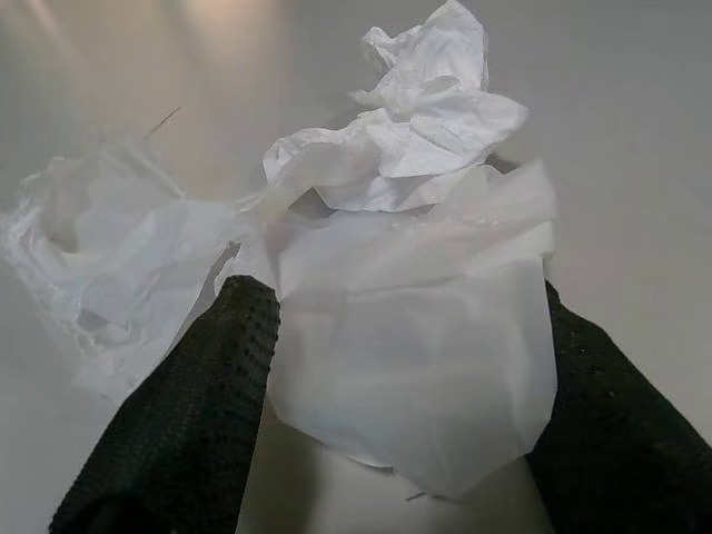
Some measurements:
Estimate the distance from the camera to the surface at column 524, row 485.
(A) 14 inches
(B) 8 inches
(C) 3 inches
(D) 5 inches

(C) 3 inches

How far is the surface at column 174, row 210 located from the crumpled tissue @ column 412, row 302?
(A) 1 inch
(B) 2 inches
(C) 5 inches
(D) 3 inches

(D) 3 inches

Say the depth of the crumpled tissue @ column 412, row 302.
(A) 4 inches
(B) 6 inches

(A) 4 inches

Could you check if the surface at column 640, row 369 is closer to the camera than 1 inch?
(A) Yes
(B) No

(B) No

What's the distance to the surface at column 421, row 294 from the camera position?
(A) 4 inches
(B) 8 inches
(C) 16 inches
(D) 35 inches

(A) 4 inches

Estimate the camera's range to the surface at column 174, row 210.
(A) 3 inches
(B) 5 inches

(B) 5 inches

